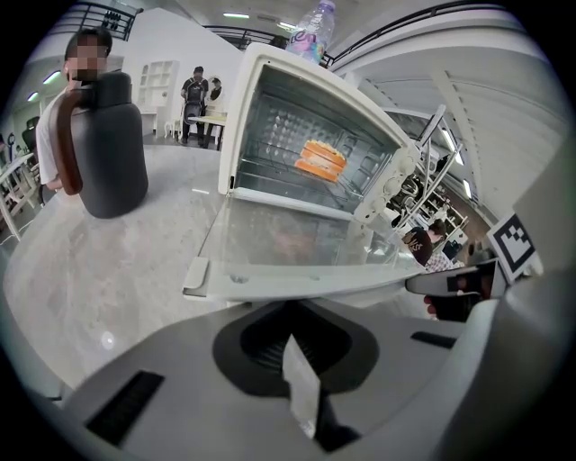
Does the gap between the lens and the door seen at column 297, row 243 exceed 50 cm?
No
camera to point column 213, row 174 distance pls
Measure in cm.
32.4
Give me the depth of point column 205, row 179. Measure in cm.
29.2
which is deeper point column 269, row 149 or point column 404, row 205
point column 404, row 205
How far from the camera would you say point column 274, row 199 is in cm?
27.4
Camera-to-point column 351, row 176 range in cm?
37.1
